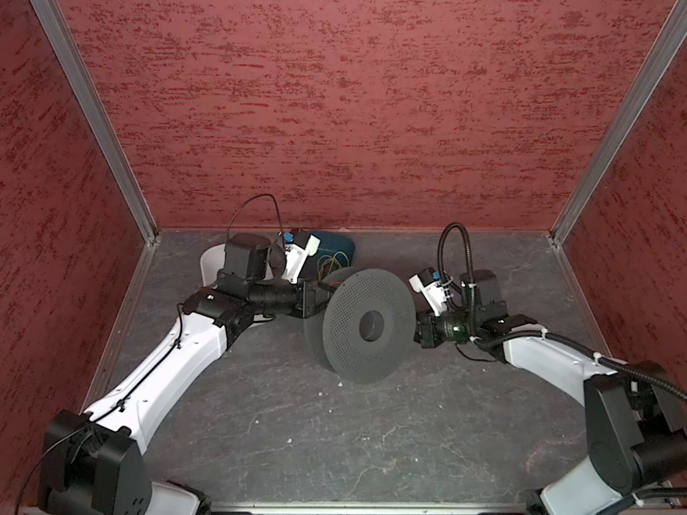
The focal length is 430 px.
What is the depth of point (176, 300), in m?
1.094
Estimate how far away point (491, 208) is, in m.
1.196
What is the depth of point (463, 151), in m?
1.058
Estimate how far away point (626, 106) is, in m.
0.946
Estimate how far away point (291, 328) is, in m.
1.036
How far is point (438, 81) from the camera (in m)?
0.920
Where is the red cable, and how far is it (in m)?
(492, 408), 0.916 m
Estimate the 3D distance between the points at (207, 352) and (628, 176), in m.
1.001
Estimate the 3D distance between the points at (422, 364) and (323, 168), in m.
0.544
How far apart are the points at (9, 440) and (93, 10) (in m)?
0.805
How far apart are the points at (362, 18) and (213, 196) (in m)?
0.598
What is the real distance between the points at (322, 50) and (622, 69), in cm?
63.5
